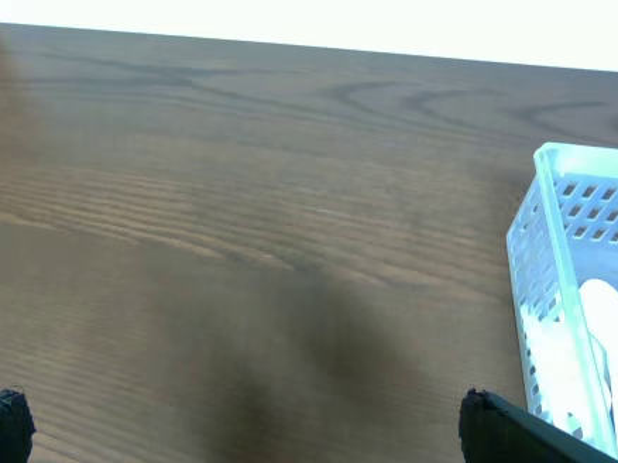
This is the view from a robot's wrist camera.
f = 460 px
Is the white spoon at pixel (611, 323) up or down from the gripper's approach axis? The gripper should go down.
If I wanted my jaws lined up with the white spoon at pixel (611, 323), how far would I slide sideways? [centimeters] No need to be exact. Best guess: 27 centimeters to the right.
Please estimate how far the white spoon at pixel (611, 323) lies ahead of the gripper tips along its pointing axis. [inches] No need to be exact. Estimated 8 inches.
